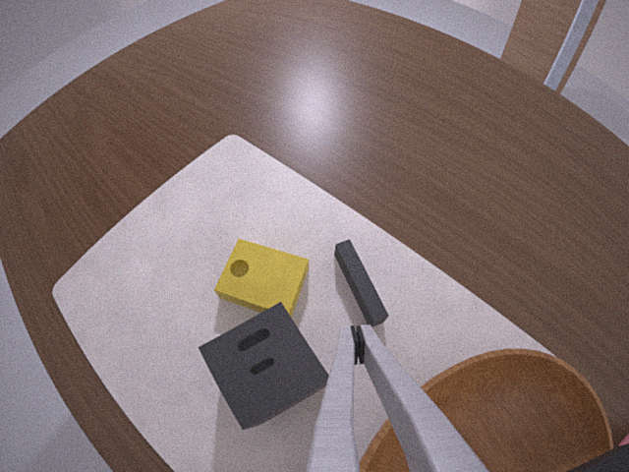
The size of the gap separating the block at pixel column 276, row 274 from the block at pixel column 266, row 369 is 0.2 inches.
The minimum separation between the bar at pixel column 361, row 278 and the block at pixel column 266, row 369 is 2.5 inches.
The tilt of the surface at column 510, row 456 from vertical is 90°.
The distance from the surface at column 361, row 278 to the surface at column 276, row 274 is 3.1 inches.
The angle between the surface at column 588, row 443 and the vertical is 26°.
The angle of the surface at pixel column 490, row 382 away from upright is 44°.
